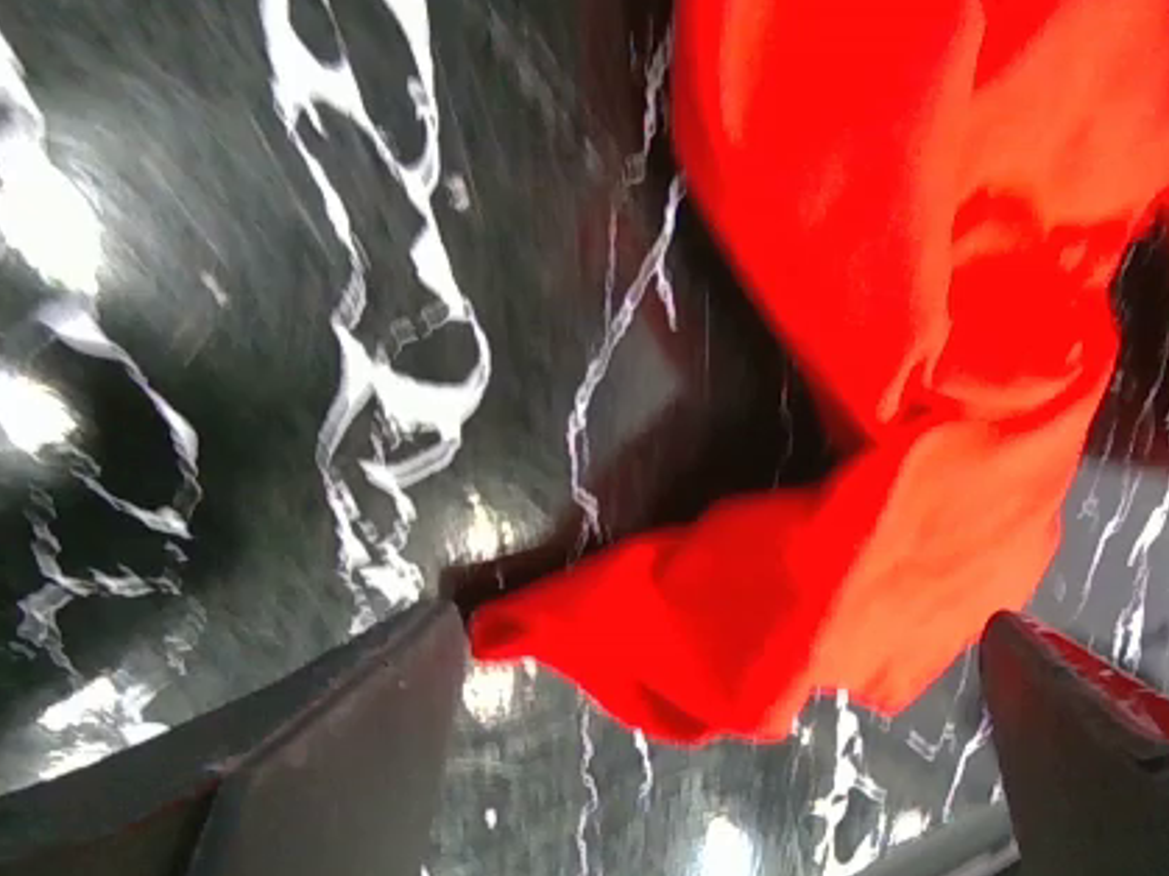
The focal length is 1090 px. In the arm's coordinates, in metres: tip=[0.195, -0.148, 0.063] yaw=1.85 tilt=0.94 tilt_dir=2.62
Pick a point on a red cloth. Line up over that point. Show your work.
Red cloth: at (983, 48)
Spot straight below the gripper: (496, 546)
Offset right in the image ≈ 0.087 m
Offset up in the image ≈ 0.085 m
Image right, in the arm's axes = (cos(yaw), sin(yaw)) = (cos(1.85), sin(1.85)) = (-0.276, 0.961)
Image up, in the arm's axes = (-sin(yaw), cos(yaw)) = (-0.961, -0.276)
Move = offset right × image right + offset up × image up = 0.087 × (-0.276, 0.961) + 0.085 × (-0.961, -0.276) = (-0.106, 0.060) m
Target = tip + move = (0.195, -0.148) + (-0.106, 0.060) = (0.089, -0.088) m
Distance to move = √((-0.106)² + 0.060²) = 0.122 m
Lined up before the move (within 0.02 m)? 0.122 ≥ 0.02, so no
